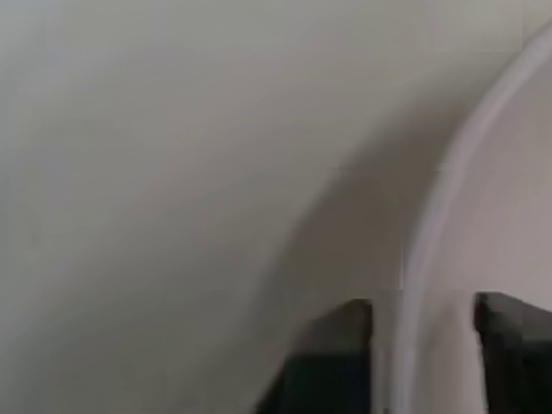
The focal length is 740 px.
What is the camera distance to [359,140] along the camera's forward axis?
0.502 ft

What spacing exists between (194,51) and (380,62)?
40 mm

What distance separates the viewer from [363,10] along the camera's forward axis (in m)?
0.17

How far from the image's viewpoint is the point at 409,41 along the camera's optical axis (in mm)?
165

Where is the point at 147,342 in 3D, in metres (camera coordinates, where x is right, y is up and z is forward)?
(-0.022, -0.024, 0.134)

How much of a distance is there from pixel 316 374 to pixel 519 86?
40 mm

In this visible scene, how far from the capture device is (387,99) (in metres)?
0.16

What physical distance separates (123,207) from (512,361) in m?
0.09

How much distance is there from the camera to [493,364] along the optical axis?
0.08 m

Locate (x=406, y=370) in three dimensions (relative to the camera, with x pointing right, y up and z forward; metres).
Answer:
(0.015, -0.019, 0.083)

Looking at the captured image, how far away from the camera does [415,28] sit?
6.54 inches

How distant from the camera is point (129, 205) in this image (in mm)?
147

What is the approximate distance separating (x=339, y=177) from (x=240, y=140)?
0.071 feet

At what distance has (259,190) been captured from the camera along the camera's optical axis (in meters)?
0.15

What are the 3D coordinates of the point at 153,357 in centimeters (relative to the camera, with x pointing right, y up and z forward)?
(-2.1, -2.7, 13.2)

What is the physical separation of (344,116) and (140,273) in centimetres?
5.3

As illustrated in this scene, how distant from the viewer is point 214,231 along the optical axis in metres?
0.14

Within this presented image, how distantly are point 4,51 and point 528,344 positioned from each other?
0.419 feet
